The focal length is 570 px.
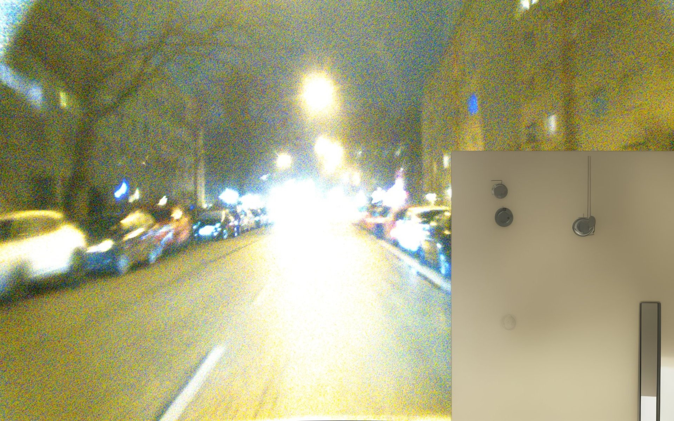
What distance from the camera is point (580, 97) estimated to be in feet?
90.5

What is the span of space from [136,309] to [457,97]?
43.9 metres

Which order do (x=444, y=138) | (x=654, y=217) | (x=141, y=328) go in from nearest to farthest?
(x=654, y=217)
(x=141, y=328)
(x=444, y=138)

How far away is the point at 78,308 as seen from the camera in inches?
347

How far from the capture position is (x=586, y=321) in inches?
195

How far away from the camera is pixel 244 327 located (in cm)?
718

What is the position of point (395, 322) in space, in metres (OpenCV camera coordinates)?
(0.70, 1.46, 7.53)

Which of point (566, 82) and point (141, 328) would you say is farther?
point (566, 82)

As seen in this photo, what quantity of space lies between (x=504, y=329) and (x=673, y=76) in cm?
1660

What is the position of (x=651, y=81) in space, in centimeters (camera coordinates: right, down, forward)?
(1133, -441, 2082)

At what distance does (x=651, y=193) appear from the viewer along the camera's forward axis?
13.4 feet

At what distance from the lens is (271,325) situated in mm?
7278

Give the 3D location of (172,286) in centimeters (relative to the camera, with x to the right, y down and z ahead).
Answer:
(-318, 141, 1057)

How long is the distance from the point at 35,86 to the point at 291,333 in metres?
35.6

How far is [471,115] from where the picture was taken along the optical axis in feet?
138

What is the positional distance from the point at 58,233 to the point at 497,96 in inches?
1295

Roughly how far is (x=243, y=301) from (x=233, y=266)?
17.6 feet

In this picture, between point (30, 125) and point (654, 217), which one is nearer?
point (654, 217)

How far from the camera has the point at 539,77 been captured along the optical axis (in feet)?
111

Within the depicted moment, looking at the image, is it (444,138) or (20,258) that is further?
(444,138)

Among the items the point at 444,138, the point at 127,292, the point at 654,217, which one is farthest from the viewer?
the point at 444,138

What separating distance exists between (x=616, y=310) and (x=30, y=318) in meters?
7.63

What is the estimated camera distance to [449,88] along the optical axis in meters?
52.2
